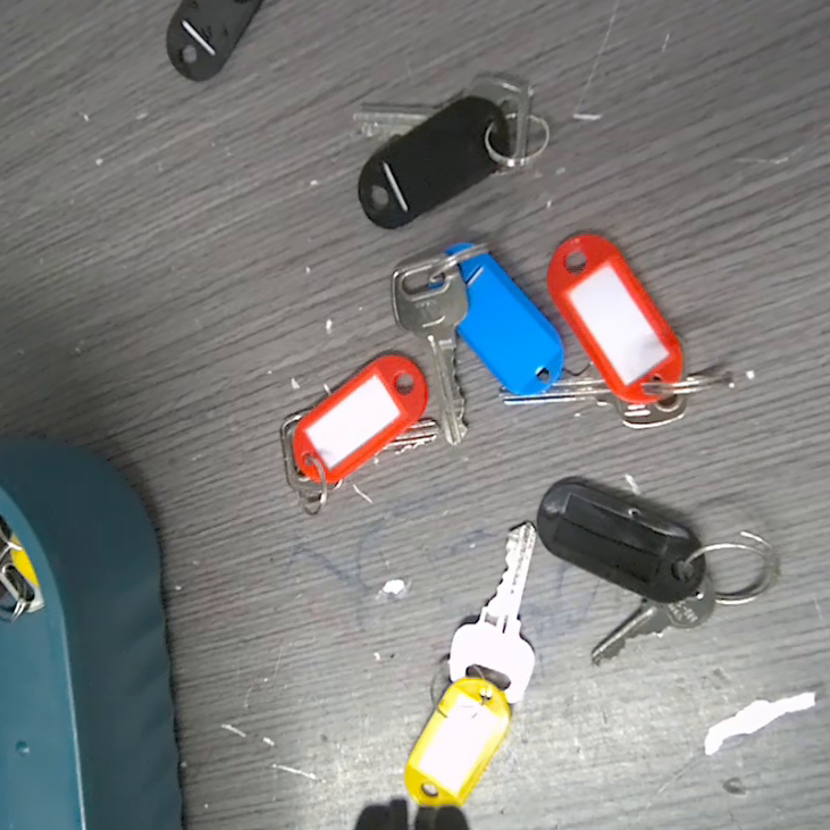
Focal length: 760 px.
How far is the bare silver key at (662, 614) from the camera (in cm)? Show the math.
Actual size ≈ 3.5 cm
Edges: (602, 639), (713, 595)
Size in the image = √((713 − 602)² + (639 − 595)²) = 119 px
Depth = focal length × actual size / size in the image = 760 × 3.5 / 119 = 22.4 cm
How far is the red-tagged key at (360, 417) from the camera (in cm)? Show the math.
Actual size ≈ 5.1 cm
Edges: (298, 469), (420, 369)
Size in the image = √((420 − 298)² + (469 − 369)²) = 158 px
Depth = focal length × actual size / size in the image = 760 × 5.1 / 158 = 24.5 cm
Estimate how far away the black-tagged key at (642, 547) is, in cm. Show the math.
Actual size ≈ 5.0 cm
Edges: (542, 500), (704, 577)
Size in the image = √((704 − 542)² + (577 − 500)²) = 179 px
Depth = focal length × actual size / size in the image = 760 × 5.0 / 179 = 21.2 cm
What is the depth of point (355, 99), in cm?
23.5
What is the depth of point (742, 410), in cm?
21.3
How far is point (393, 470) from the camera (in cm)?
24.5
